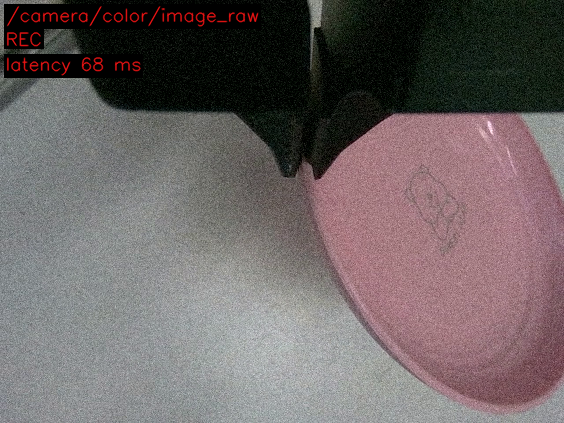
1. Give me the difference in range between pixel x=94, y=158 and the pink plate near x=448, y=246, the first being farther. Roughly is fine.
Roughly 10 cm.
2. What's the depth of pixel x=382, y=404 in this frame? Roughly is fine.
Roughly 30 cm.
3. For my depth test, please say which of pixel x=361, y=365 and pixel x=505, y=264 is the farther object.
Pixel x=361, y=365.
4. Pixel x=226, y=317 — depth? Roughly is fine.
Roughly 28 cm.
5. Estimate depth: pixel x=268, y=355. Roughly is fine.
Roughly 29 cm.
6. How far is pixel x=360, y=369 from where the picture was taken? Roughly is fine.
Roughly 30 cm.
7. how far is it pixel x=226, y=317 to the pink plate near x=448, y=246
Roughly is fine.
Roughly 18 cm.
